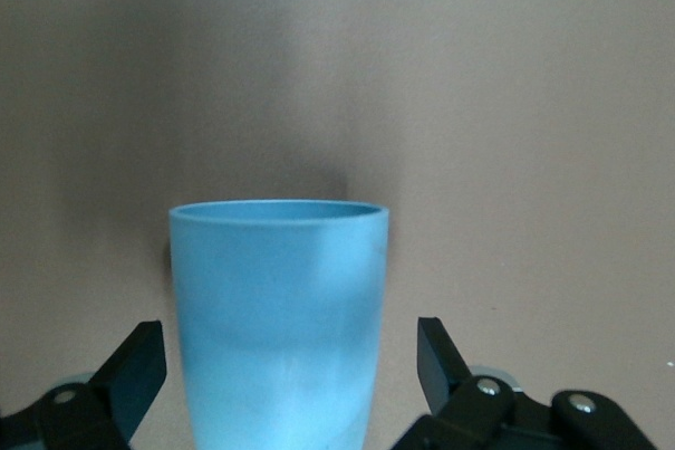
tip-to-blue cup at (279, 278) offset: Left: 3 millimetres, up: 32 millimetres and back: 17 millimetres
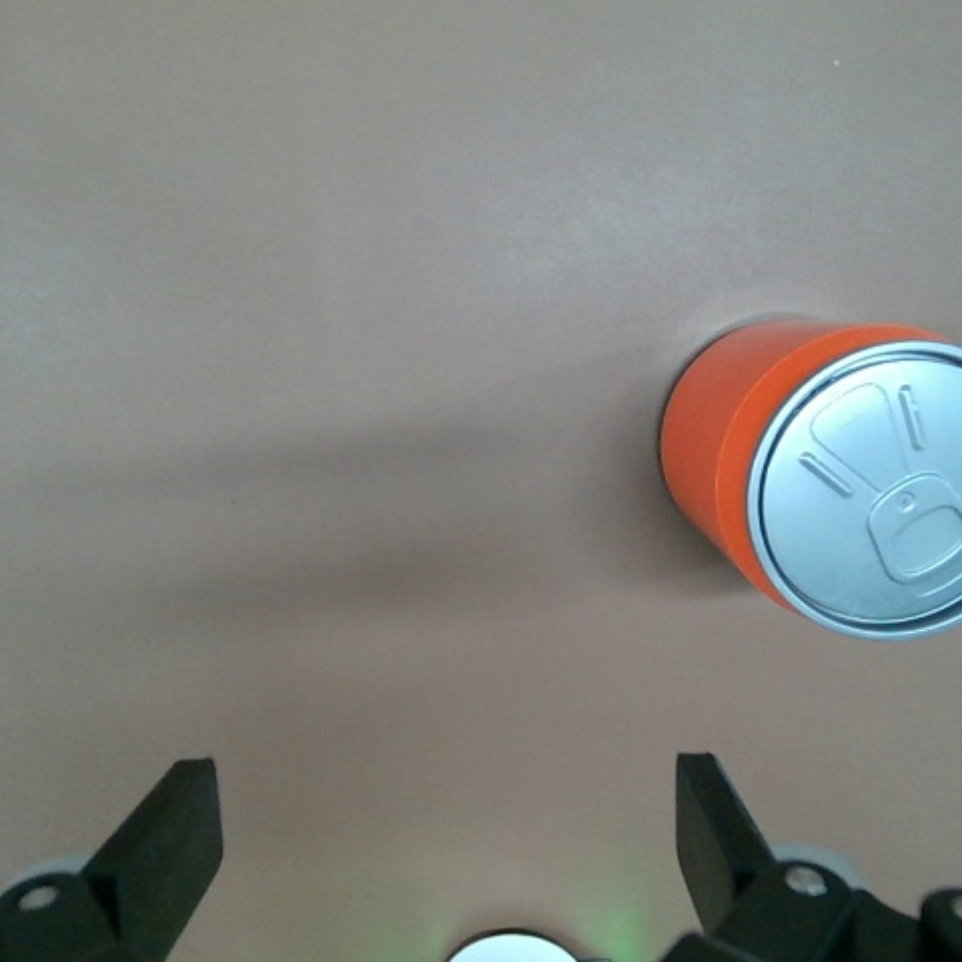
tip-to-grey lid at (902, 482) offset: Right: 228 millimetres, up: 32 millimetres and forward: 251 millimetres
